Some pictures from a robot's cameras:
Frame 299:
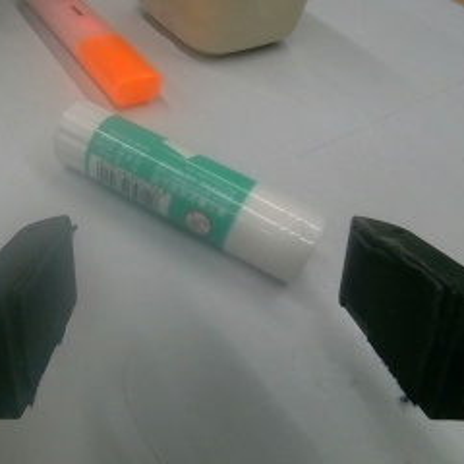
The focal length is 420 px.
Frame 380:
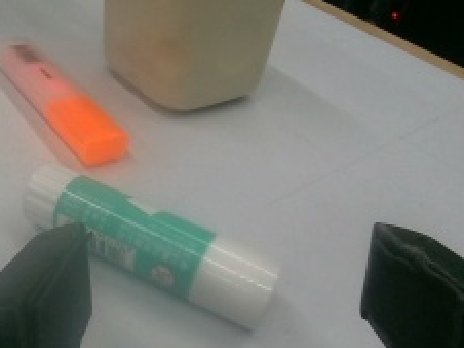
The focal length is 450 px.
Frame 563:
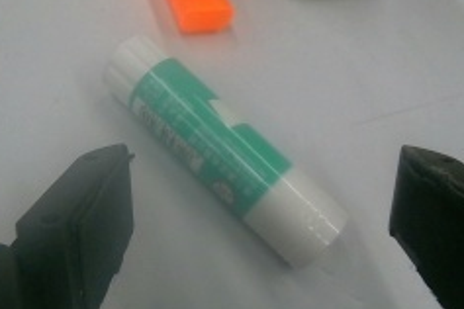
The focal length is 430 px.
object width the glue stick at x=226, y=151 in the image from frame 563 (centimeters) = 2.5
